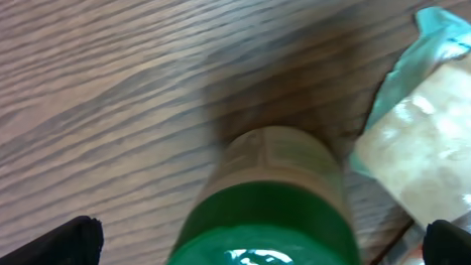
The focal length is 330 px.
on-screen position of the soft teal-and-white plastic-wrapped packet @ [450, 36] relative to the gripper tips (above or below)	above
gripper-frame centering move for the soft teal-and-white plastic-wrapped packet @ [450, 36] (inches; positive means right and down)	3.0, -1.7
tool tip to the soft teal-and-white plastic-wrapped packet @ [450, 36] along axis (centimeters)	7.0
